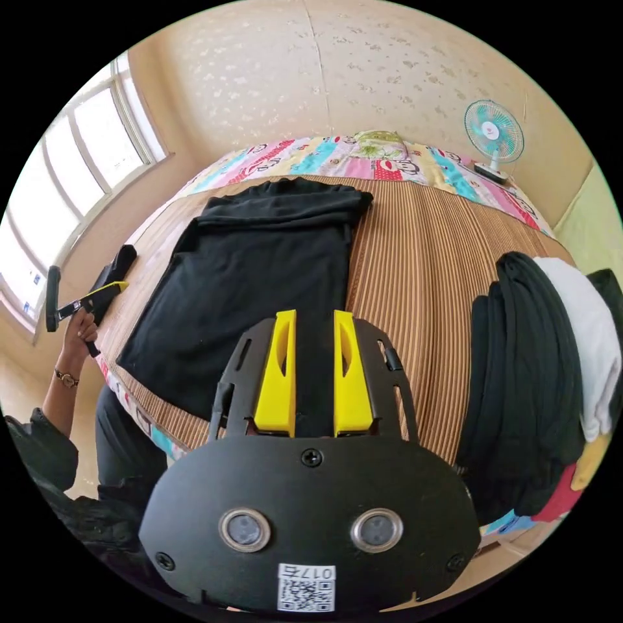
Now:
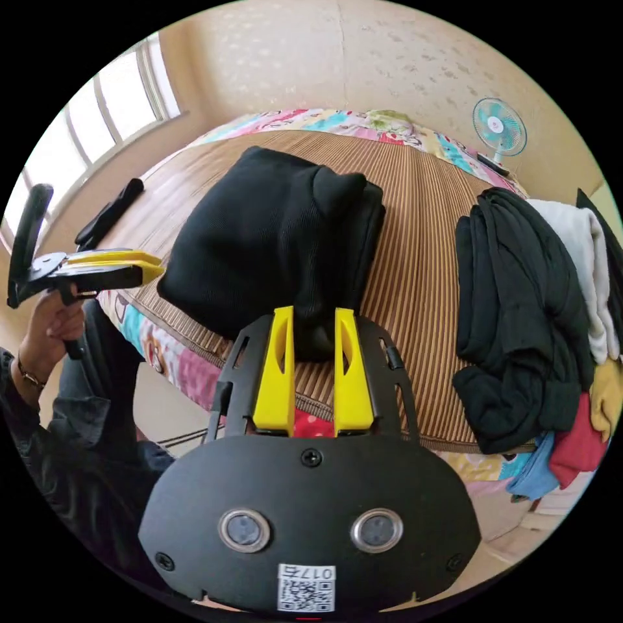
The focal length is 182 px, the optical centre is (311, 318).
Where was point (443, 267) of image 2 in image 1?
[456, 373]
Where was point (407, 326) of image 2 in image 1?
hidden
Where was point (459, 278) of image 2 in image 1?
[471, 382]
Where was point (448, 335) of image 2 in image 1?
[451, 448]
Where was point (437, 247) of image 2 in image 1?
[451, 347]
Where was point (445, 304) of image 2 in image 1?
[453, 418]
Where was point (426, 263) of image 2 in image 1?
[438, 376]
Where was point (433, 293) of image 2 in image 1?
[442, 410]
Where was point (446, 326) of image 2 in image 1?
[451, 440]
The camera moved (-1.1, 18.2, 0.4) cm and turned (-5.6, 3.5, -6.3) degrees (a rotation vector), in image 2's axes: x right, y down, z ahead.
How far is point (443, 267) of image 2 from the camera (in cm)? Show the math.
Same point in image 1: (456, 373)
Lens distortion: too large to triangulate
Estimated depth ≈ 26.1 cm
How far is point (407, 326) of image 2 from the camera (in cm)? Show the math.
Same point in image 1: hidden, so can't triangulate
Estimated depth ≈ 22.6 cm
